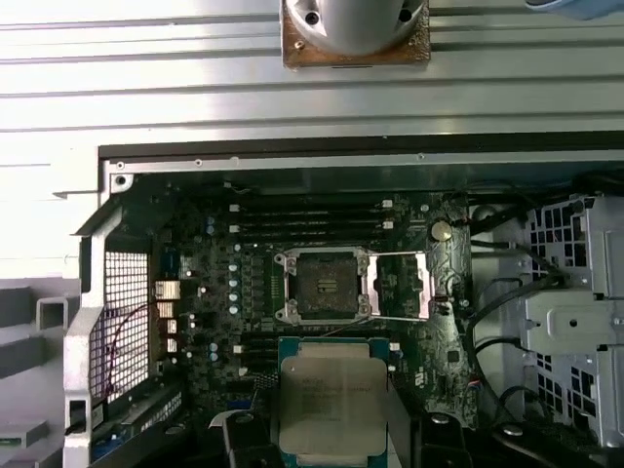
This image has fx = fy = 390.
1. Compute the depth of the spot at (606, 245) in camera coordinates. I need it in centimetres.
29.9 cm.
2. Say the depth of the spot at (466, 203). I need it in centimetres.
38.4 cm.
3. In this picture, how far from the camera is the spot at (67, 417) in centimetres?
23.4 cm.
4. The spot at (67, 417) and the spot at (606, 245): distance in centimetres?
40.0 cm.
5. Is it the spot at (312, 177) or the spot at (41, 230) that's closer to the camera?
The spot at (312, 177).
